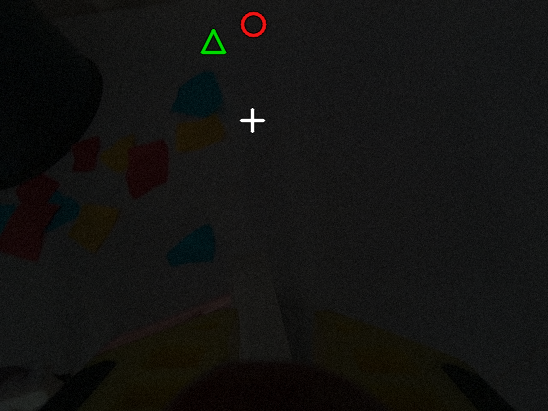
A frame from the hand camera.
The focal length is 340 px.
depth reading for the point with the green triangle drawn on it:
43.5 cm.
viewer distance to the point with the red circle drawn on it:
43.0 cm.
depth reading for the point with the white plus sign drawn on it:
36.0 cm.
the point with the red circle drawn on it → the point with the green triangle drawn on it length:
5.6 cm.
